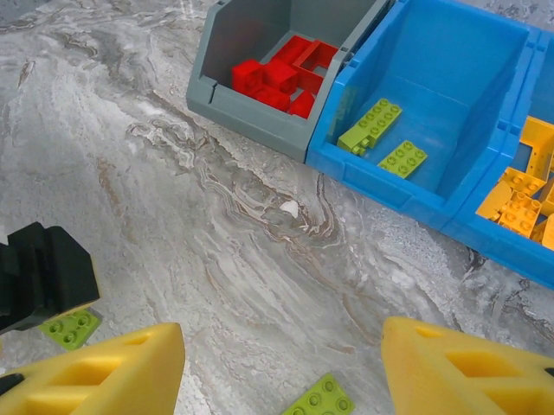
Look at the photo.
If a robot sorting these two by position mixed up its rule and ordered them left-to-right instead of right-to-left, which comes first, the green lego at x=407, y=157 or the orange lego at x=520, y=216?
1. the orange lego
2. the green lego
2. the green lego
If this photo were mirrored top-to-bottom, would the green lego at x=407, y=157 appear on the left or right of the orange lego at x=520, y=216?
1. right
2. left
2. left
